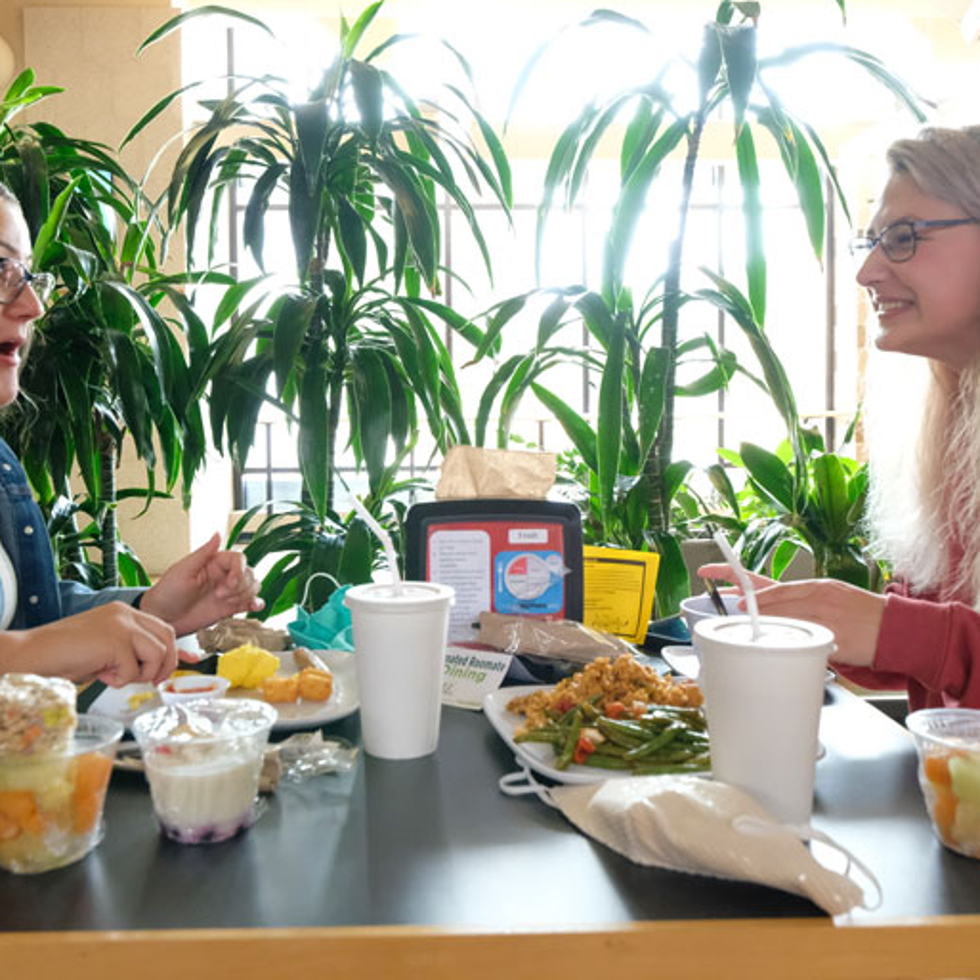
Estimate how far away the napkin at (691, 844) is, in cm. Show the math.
Edges: (500, 779), (875, 877)
Real span: about 31.3 cm
Apparent span = sqrt((875 - 500)^2 + (877 - 779)^2) = 388 px
Focal length: about 1070 px
Depth = focal length * real span / apparent span = 1070 * 31.3 / 388 = 86.3 cm
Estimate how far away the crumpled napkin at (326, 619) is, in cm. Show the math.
Edges: (288, 624), (351, 624)
Real span: about 9.6 cm
Apparent span = 351 - 288 = 63 px
Depth = focal length * real span / apparent span = 1070 * 9.6 / 63 = 163.0 cm
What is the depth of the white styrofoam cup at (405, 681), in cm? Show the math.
Edges: (398, 581), (398, 761)
Real span: about 19.1 cm
Apparent span = 761 - 581 = 180 px
Depth = focal length * real span / apparent span = 1070 * 19.1 / 180 = 113.5 cm
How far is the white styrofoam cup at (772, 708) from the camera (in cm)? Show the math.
Edges: (786, 617), (788, 825)
Real span: about 18.4 cm
Apparent span = sqrt((788 - 786)^2 + (825 - 617)^2) = 208 px
Depth = focal length * real span / apparent span = 1070 * 18.4 / 208 = 94.7 cm
